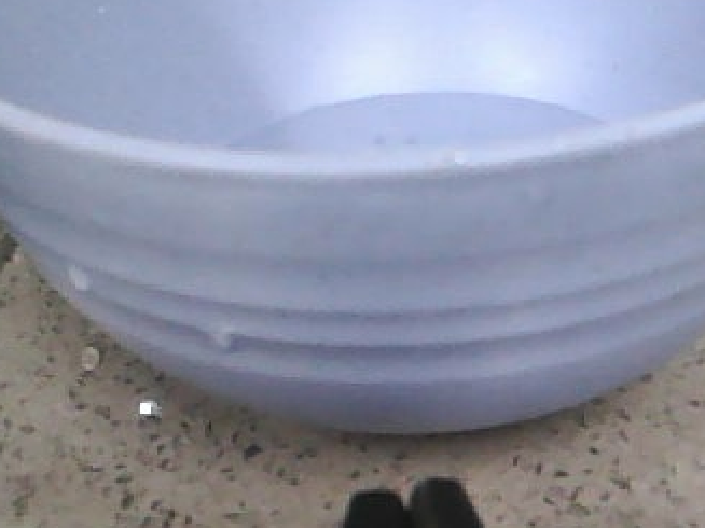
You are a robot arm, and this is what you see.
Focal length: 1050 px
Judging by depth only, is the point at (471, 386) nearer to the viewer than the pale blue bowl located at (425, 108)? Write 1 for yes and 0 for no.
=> 1
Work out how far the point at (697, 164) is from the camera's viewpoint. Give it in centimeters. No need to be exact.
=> The estimated depth of the point at (697, 164) from the camera is 11 cm.
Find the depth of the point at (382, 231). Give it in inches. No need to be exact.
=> Relative to the camera, the point at (382, 231) sits at a depth of 4 in.
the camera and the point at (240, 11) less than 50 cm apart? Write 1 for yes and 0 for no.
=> 1
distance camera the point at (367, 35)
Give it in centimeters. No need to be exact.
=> The point at (367, 35) is at a depth of 24 cm.
